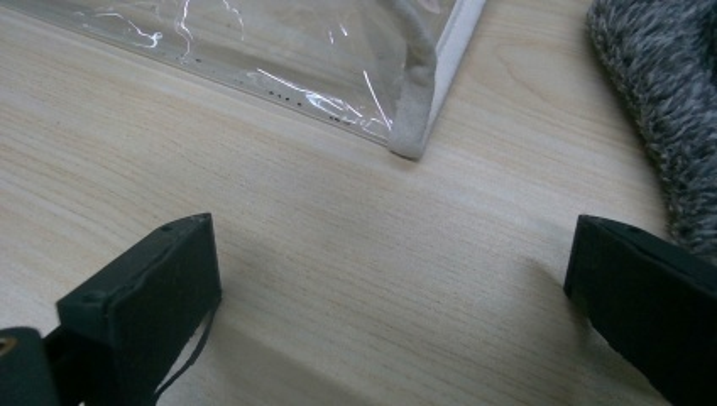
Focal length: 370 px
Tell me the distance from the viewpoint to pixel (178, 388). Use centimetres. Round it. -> 9 centimetres
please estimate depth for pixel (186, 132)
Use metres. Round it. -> 0.12 metres
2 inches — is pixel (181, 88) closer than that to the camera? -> no
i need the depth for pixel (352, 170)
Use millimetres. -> 115 millimetres
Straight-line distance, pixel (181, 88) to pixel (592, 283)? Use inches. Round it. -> 5 inches
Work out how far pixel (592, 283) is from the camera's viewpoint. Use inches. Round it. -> 3 inches
